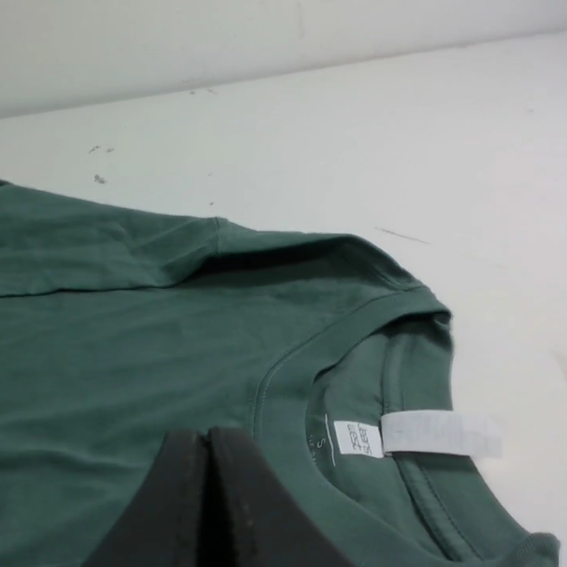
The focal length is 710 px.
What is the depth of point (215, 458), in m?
0.10
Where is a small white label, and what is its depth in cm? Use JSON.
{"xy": [359, 439], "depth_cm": 30.6}
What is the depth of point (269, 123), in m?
0.62
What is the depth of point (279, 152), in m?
0.57
